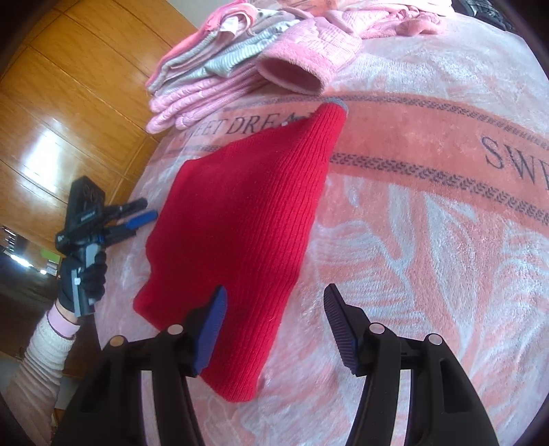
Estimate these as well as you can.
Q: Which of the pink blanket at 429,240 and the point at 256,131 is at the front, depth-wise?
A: pink blanket at 429,240
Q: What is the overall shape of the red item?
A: An irregular, curved shape with rounded corners
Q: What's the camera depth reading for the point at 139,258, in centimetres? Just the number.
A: 33.6
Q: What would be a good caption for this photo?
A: A gripper's black jaws reach toward a piece of red fabric on a pale pink printed sheet, with a second gripper at the left.
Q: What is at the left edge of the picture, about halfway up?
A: It is another black gripper with blue-tipped jaws, held by a hand in a dark glove.
